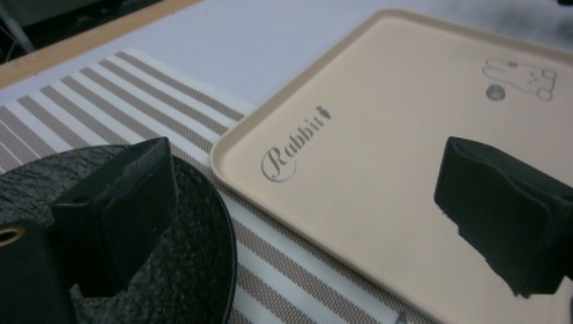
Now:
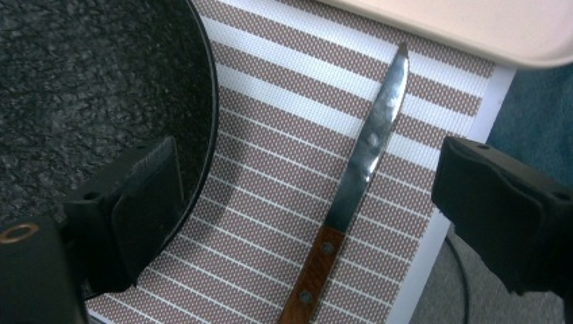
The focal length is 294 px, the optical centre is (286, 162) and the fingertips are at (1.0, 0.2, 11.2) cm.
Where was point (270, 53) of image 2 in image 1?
[289, 292]
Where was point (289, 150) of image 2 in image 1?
out of view
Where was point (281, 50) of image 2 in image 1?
[302, 294]
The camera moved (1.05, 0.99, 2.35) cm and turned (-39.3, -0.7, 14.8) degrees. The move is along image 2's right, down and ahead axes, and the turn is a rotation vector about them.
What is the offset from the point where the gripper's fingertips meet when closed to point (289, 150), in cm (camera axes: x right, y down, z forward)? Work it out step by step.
Same point in image 1: out of view, so can't triangulate
Depth ≈ 16.3 cm
Right of the camera = (x - centre x) · depth / focal length = (289 - 286) · 16.3 / 294 = 0.2 cm
Down from the camera = (y - centre y) · depth / focal length = (150 - 162) · 16.3 / 294 = -0.7 cm
Offset = (right, down, depth) - fingertips = (0.2, -0.7, 16.3) - (1.0, 0.2, 11.2) = (-0.8, -0.9, 5.1) cm
Between the fingers? no
